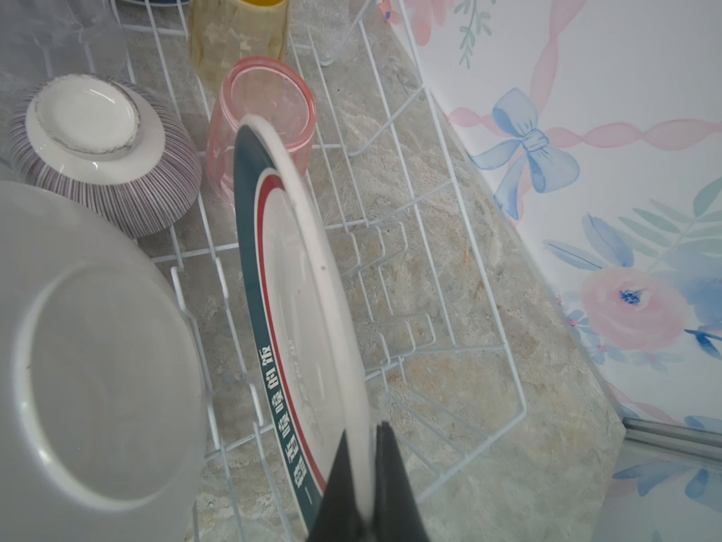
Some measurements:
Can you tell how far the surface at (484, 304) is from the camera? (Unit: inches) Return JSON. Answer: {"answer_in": 16.3}
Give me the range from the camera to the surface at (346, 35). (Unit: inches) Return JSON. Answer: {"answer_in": 15.3}
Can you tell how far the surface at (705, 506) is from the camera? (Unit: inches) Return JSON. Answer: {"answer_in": 16.5}
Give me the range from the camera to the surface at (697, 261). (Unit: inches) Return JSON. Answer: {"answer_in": 14.0}
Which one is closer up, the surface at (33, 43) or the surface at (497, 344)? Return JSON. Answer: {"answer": "surface at (33, 43)"}
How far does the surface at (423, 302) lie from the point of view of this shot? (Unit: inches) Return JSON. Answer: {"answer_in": 14.6}
